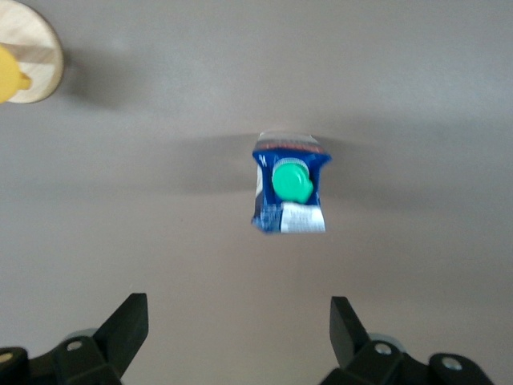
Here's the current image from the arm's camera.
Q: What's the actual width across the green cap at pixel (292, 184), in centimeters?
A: 3.3 centimeters
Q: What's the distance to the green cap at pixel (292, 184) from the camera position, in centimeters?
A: 26.2 centimeters
